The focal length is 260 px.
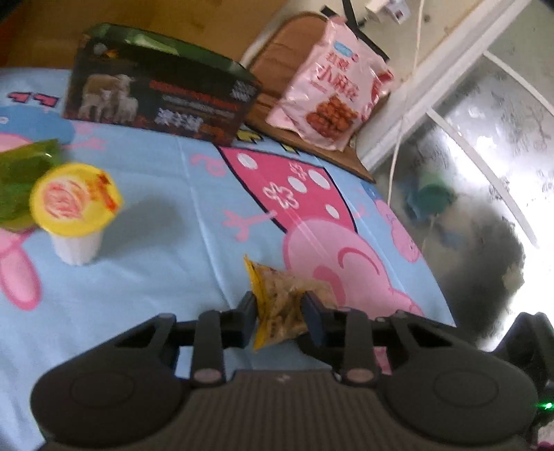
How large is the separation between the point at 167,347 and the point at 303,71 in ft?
1.434

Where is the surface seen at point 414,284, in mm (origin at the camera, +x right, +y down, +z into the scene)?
(200, 71, 351)

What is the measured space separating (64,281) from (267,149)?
0.297 m

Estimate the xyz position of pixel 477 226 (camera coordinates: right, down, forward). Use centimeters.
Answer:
(46.4, -2.8, 48.8)

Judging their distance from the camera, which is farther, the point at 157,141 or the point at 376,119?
the point at 376,119

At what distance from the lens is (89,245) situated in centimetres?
10.3

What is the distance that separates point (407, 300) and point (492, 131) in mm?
509

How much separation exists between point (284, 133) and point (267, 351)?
1.164ft

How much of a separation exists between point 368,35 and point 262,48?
23.8 cm

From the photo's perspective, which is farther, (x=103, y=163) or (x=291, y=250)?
(x=291, y=250)

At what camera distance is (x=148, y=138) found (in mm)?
210

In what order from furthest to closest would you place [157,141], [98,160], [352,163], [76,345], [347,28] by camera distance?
[352,163] → [347,28] → [157,141] → [98,160] → [76,345]

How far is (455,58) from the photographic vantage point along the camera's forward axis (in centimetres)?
44.2

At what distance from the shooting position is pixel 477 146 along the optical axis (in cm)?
47.0

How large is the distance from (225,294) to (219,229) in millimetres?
56

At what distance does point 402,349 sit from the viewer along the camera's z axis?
7.1cm

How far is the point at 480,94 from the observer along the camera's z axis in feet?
1.444

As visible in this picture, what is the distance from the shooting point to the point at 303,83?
37.4cm

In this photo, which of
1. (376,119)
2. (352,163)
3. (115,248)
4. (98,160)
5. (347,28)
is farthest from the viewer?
(376,119)

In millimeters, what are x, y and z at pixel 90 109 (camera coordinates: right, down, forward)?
(-178, -119, 166)

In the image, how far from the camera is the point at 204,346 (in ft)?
0.237

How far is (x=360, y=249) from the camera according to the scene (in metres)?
0.308
